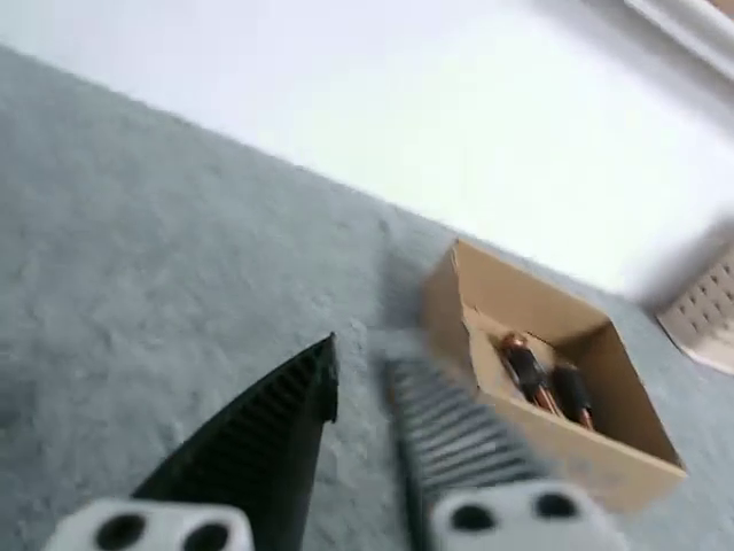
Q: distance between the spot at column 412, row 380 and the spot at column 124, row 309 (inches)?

Approx. 8.1 in

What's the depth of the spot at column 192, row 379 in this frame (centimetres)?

Approx. 25.6 cm

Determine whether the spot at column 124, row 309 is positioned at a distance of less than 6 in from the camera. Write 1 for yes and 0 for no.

0

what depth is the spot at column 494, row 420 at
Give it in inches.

Approx. 3.8 in

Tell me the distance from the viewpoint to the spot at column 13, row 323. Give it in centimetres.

Approx. 23.3 cm

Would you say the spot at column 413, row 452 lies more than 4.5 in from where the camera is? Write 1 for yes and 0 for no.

0

